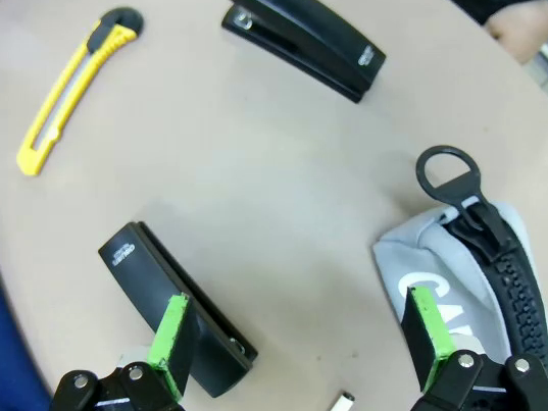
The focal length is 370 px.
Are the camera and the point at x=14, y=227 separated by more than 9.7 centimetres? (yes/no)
yes
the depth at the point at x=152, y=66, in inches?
around 9.9 inches
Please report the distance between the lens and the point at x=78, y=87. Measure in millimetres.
around 237 millimetres
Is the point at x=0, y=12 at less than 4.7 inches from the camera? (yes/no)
no
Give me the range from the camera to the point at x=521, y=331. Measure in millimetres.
around 175 millimetres
